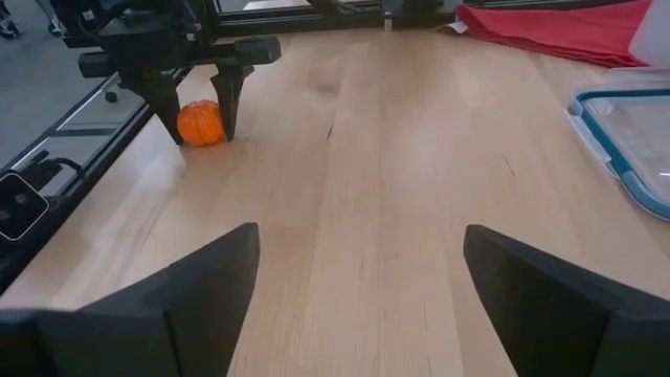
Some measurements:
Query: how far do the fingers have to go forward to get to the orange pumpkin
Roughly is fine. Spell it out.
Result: Two hundred fifty-five millimetres.
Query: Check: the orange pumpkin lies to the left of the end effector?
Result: Yep.
